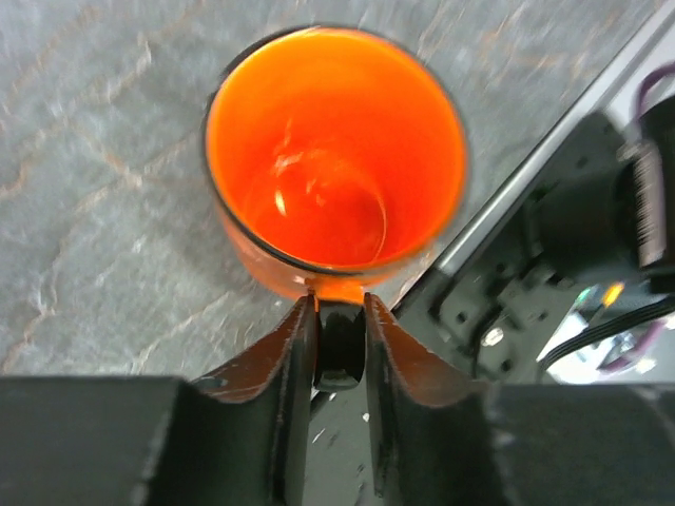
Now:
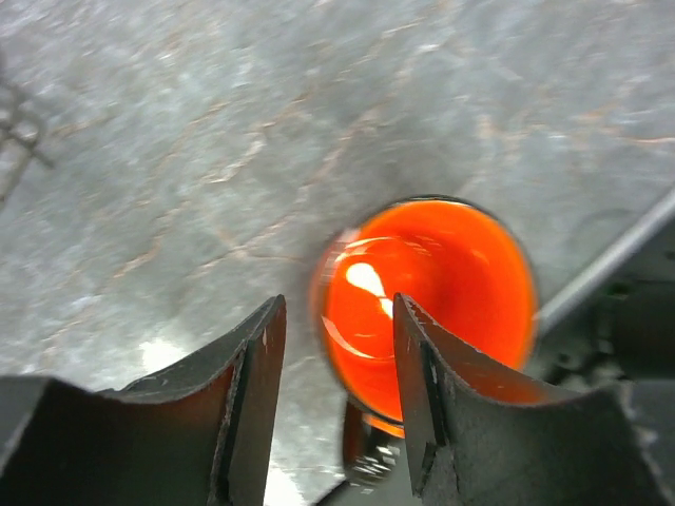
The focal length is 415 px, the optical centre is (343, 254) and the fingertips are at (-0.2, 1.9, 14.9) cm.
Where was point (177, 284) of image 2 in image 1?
[57, 220]
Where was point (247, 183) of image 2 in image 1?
[136, 102]
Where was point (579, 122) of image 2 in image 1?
[479, 42]
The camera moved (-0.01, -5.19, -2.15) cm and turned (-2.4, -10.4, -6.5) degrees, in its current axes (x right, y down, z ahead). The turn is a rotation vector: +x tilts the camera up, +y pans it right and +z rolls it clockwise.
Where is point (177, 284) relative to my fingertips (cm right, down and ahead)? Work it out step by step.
In image 1: (57, 220)
Lens distortion: small
Without the rotation = (57, 220) rotated by (2.4, 10.4, 6.5) degrees = (161, 181)
Shift in y = 181 − 284 = -103 px
Pixels from centre = 181 − 254 = -73 px
Depth = (focal length × move down − pixels from centre × move ahead) ÷ shift = (415 × (-5.19) − (-73) × (-2.15)) ÷ (-103) = (-2153.85 − 156.95) ÷ (-103) = -2310.8 ÷ (-103) = 22.4 cm
Right of the camera = (x − centre x) × depth ÷ focal length = (177 − 343) × 22.4 ÷ 415 = -9.0 cm
Down from the camera = (y − centre y) × depth ÷ focal length = (284 − 254) × 22.4 ÷ 415 = 1.6 cm
Offset = (right, down, depth) − fingertips = (-9.0, 1.6, 22.4) − (-0.2, 1.9, 14.9) = (-8.8, -0.3, 7.5) cm
Between the fingers? no
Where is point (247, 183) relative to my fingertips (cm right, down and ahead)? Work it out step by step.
In image 1: (136, 102)
Lens distortion: small
Without the rotation = (136, 102) rotated by (2.4, 10.4, 6.5) degrees = (238, 75)
Shift in y = 75 − 183 = -108 px
Pixels from centre = 75 − 254 = -179 px
Depth = (focal length × move down − pixels from centre × move ahead) ÷ shift = (415 × (-5.19) − (-179) × (-2.15)) ÷ (-108) = (-2153.85 − 384.85) ÷ (-108) = -2538.7 ÷ (-108) = 23.5 cm
Right of the camera = (x − centre x) × depth ÷ focal length = (247 − 343) × 23.5 ÷ 415 = -5.4 cm
Down from the camera = (y − centre y) × depth ÷ focal length = (183 − 254) × 23.5 ÷ 415 = -4.0 cm
Offset = (right, down, depth) − fingertips = (-5.4, -4.0, 23.5) − (-0.2, 1.9, 14.9) = (-5.2, -5.9, 8.6) cm
Between the fingers? no
